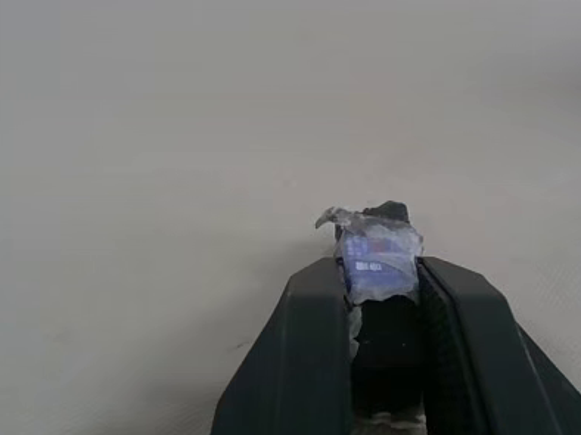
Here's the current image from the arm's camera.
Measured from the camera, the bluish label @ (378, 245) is 9.8 centimeters away.
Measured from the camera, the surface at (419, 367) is 8.0 centimeters away.
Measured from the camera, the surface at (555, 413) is 6.0 centimeters away.
